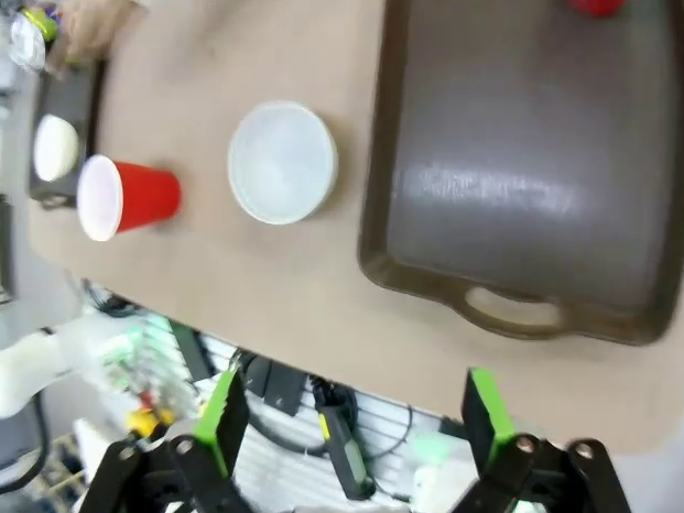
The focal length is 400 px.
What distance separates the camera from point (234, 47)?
1.362 ft

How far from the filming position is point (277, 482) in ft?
2.27

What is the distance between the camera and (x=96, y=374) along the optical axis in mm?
735

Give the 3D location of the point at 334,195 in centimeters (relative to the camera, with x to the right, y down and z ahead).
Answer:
(-0.8, -6.0, 38.7)

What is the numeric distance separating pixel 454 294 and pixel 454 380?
0.09 meters

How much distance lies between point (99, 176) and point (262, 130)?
20.2cm

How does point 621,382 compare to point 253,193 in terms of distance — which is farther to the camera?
point 253,193

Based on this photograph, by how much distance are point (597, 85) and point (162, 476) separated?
1.225 feet

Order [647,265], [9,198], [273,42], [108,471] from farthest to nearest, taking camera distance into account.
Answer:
[9,198]
[273,42]
[647,265]
[108,471]

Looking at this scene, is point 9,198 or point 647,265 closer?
point 647,265

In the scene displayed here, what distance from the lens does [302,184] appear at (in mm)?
400

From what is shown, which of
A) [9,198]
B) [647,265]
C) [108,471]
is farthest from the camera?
[9,198]

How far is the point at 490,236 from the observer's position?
327 mm

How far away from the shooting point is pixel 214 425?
0.10 meters

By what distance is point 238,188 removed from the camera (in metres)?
0.38

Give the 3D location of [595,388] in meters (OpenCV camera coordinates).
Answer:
(0.234, 0.120, 0.303)

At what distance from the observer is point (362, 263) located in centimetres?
35.5

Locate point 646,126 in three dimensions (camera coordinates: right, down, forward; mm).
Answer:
(251, -111, 251)

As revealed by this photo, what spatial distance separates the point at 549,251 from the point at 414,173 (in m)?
0.14

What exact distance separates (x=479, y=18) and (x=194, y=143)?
1.151 ft

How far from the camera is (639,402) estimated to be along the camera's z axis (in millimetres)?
284

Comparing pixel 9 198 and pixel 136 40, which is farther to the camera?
pixel 9 198

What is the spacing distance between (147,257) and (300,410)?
0.34 metres
